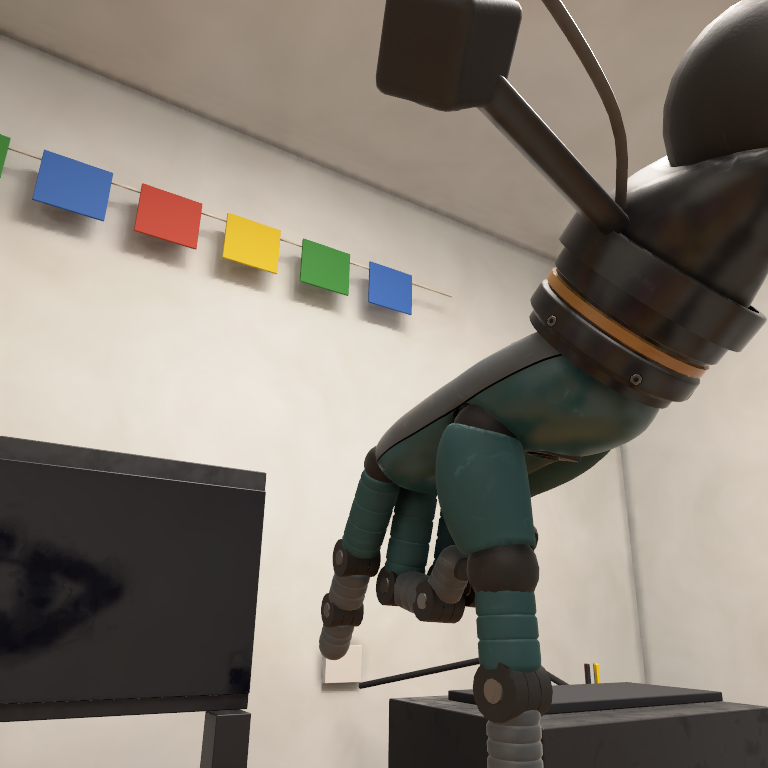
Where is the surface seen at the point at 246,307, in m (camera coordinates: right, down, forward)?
(-0.438, -0.244, 2.076)

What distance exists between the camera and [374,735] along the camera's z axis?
6.263 feet

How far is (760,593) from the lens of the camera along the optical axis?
2.274 metres

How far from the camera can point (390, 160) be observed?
2.379 meters

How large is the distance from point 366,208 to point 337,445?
3.089ft

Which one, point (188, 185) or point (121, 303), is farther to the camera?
point (188, 185)

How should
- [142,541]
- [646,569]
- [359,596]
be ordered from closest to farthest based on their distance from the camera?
[359,596]
[142,541]
[646,569]

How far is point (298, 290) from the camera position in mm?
2202

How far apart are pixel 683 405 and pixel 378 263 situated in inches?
54.40

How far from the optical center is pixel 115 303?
1851 millimetres

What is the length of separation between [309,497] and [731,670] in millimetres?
1630

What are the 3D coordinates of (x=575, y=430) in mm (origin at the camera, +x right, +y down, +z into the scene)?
(61, 15, 209)

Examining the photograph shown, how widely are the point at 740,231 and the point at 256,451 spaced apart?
186.6cm

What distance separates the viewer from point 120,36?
74.45 inches

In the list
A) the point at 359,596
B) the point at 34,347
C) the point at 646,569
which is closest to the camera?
the point at 359,596

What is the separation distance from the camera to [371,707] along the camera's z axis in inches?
75.91

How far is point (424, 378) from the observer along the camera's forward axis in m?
2.394

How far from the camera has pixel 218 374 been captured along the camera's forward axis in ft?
6.432

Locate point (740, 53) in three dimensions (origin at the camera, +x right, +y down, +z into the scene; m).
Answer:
(0.090, -0.083, 0.164)

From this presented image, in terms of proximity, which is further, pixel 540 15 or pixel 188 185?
pixel 188 185

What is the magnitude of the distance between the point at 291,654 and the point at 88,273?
1.218 metres

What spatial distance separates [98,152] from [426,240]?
1.219m
